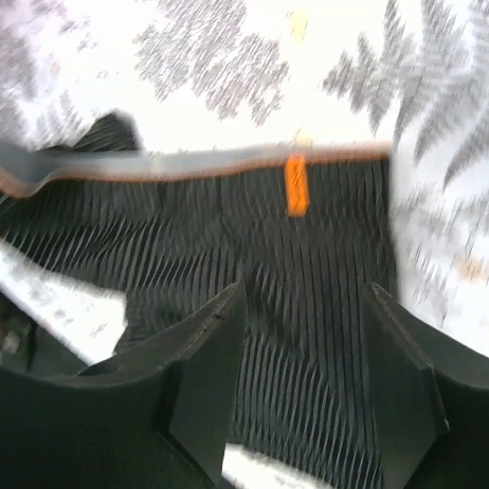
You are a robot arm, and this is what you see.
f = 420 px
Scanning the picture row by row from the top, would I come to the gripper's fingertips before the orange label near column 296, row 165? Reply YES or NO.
NO.
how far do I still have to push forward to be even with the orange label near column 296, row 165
9.7cm.
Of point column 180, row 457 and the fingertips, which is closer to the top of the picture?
The fingertips.
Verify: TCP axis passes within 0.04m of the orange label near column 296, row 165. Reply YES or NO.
YES.
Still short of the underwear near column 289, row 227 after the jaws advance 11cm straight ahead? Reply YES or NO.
NO.
